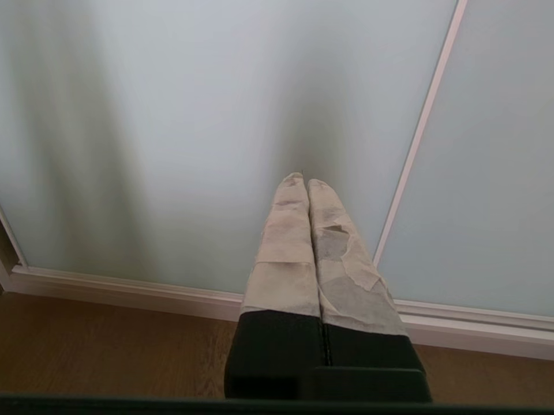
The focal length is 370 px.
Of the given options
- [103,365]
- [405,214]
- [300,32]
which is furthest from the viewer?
[103,365]

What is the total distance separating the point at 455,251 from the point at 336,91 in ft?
1.413

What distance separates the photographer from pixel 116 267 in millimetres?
898

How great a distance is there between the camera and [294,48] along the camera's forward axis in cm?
54.9

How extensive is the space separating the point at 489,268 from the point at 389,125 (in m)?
0.421

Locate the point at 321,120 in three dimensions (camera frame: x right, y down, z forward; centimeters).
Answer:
(7.3, -14.2, 61.4)

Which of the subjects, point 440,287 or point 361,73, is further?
point 440,287

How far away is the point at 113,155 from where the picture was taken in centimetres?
69.5

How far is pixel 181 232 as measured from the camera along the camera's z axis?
0.803 m

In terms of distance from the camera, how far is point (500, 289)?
0.837 meters

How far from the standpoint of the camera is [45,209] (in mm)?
798

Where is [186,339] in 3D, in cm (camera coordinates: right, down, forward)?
(-21.9, 32.0, 89.3)

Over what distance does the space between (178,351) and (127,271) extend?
0.229 meters

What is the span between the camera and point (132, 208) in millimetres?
773

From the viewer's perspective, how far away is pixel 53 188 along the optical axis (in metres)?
0.757

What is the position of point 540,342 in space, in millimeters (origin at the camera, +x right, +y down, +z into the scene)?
(649, 332, 915)

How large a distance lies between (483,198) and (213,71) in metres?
0.526

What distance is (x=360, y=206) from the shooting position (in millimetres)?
713

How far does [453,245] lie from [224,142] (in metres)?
0.502

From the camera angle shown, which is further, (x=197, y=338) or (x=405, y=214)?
(x=197, y=338)

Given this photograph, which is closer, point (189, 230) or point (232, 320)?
point (189, 230)

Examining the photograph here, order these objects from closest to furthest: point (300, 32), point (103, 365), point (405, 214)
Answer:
point (300, 32) < point (405, 214) < point (103, 365)

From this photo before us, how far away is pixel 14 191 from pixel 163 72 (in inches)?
17.97
